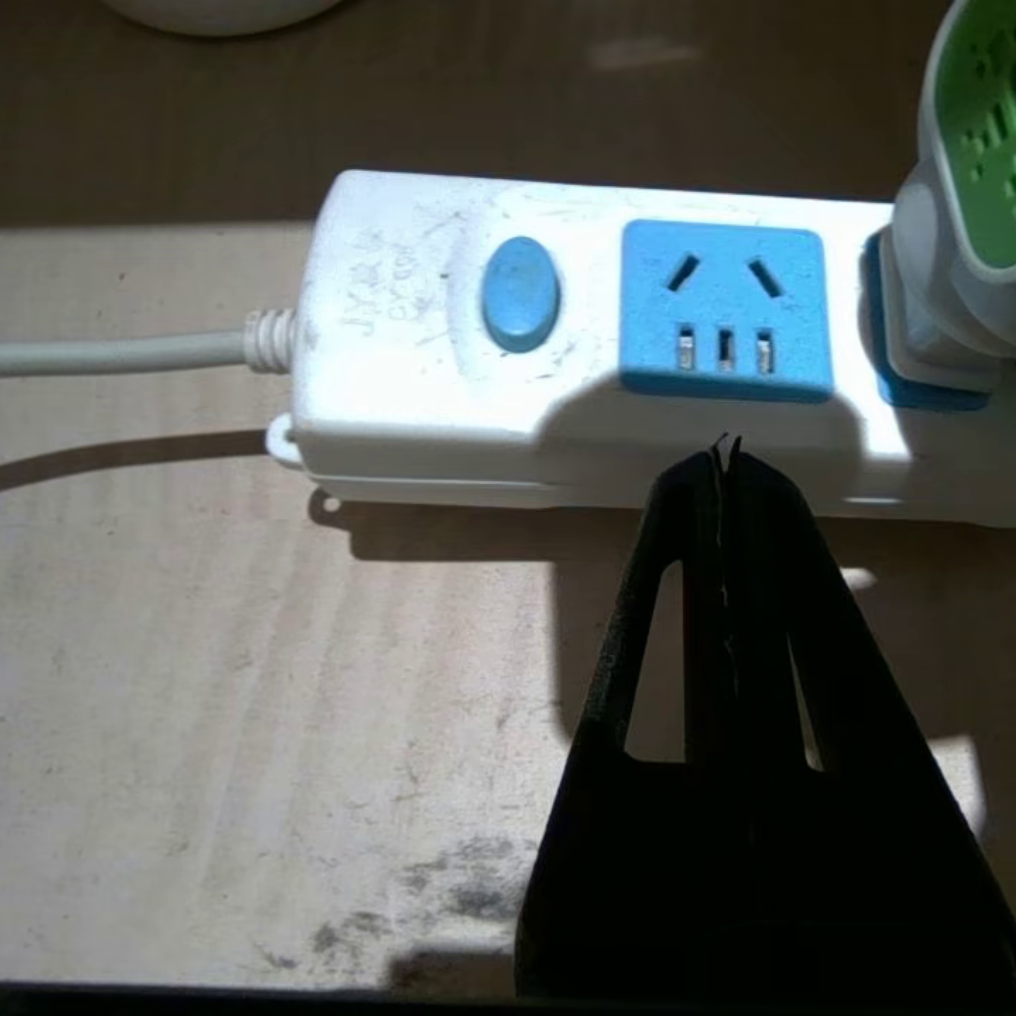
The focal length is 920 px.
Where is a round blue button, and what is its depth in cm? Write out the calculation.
Position in the image: (521, 292)
Edges: (519, 237), (519, 352)
Apparent size = 352 - 237 = 115 px
Actual size ≈ 1.8 cm
Depth = focal length × actual size / apparent size = 920 × 1.8 / 115 = 14.4 cm
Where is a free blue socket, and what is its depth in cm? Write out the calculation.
Position in the image: (724, 309)
Edges: (620, 305), (827, 316)
Apparent size = √((827 - 620)² + (316 - 305)²) = 207 px
Actual size ≈ 3.0 cm
Depth = focal length × actual size / apparent size = 920 × 3.0 / 207 = 13.3 cm
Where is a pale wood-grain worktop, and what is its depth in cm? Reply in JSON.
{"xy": [158, 706], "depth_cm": 16.7}
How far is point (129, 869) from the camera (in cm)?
15.5
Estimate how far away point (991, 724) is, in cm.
16.7
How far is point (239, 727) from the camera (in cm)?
16.6
